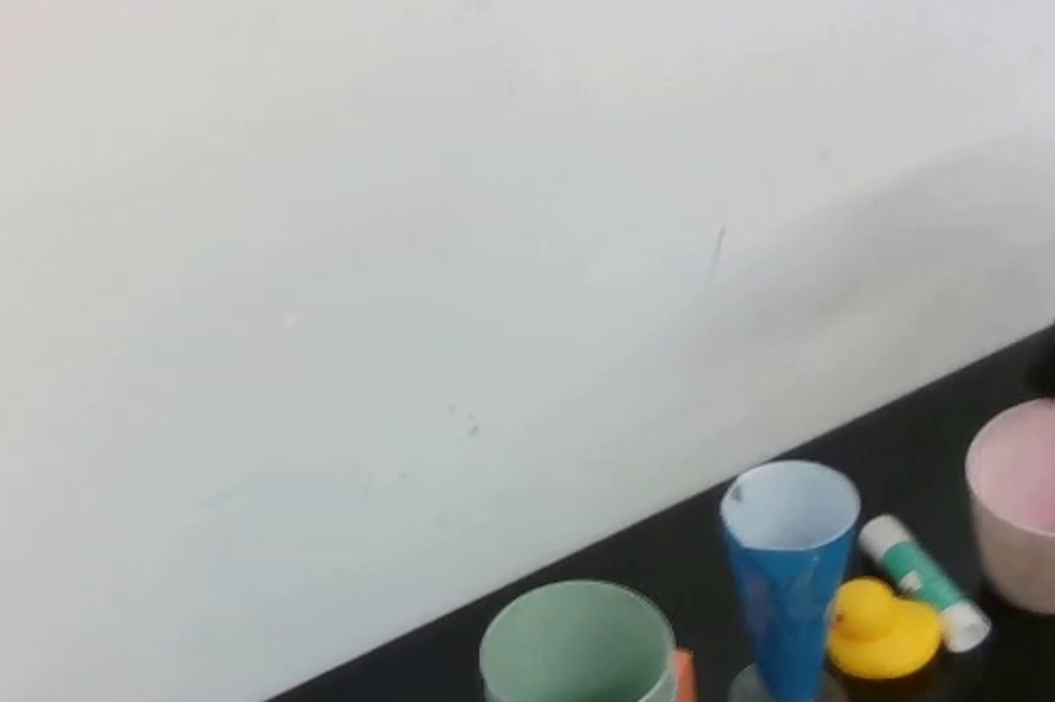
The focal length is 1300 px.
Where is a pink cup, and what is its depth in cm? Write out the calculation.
Location: (1028, 459)
Opposite edges: (1026, 403), (1026, 608)
Size in the image = 608 - 403 = 205 px
Actual size ≈ 10.5 cm
Distance from the camera = focal length · actual size / size in the image = 1300 · 10.5 / 205 = 66.6 cm
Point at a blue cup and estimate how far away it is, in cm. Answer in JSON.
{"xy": [790, 512], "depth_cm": 57.9}
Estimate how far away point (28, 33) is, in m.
0.463
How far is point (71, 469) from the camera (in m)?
0.571
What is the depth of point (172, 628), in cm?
65.0
